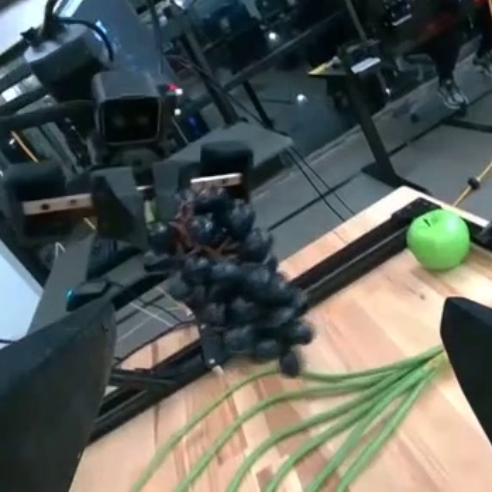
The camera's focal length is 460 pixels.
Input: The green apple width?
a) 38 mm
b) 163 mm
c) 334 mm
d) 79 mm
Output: d
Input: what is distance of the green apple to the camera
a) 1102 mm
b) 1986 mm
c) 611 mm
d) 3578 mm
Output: c
